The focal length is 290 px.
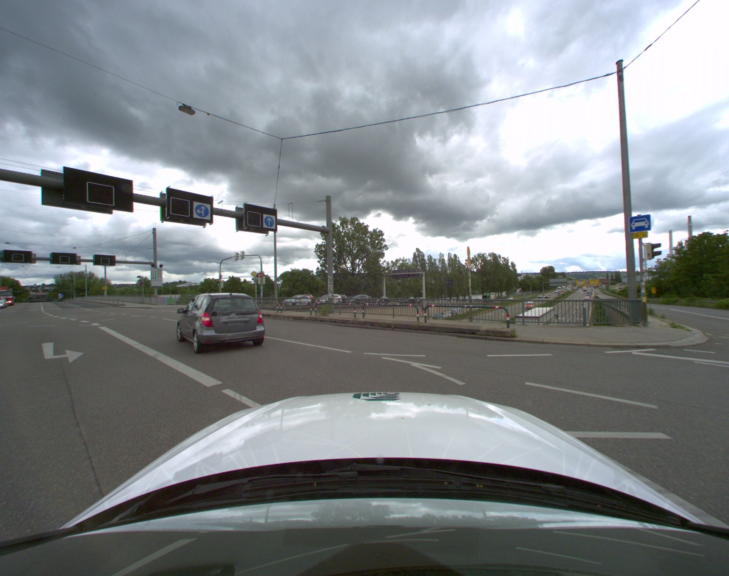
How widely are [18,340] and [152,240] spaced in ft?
106

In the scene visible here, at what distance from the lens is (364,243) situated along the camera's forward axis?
64.6 m

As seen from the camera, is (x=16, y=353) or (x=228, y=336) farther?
(x=16, y=353)

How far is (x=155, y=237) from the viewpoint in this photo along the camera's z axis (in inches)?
1544

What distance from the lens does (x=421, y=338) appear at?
9.28m

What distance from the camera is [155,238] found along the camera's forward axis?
129ft

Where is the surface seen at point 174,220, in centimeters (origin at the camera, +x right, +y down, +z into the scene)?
(-854, -298, 1305)

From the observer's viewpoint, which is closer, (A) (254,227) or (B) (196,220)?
(B) (196,220)

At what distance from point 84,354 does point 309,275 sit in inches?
1777

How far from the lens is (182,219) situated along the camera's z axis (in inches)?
494

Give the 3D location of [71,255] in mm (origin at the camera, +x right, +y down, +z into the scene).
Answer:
(-33006, -3577, 33165)

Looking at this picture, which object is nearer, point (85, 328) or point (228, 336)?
point (228, 336)

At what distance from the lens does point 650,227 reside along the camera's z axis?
406 inches

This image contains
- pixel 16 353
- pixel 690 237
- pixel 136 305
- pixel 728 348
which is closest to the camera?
pixel 728 348

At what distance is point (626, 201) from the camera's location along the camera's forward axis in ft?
41.7

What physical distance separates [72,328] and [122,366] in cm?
1316

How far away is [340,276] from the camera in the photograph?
71022 millimetres

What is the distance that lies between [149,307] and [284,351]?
3842 cm

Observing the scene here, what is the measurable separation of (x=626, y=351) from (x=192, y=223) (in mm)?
16003

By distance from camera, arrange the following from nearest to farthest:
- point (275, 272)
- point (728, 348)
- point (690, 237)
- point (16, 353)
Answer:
1. point (728, 348)
2. point (16, 353)
3. point (275, 272)
4. point (690, 237)

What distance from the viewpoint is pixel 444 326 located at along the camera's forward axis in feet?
33.4

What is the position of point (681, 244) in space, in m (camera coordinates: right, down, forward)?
(65.32, -8.86, 57.15)

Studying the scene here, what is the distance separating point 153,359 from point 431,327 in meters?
8.31
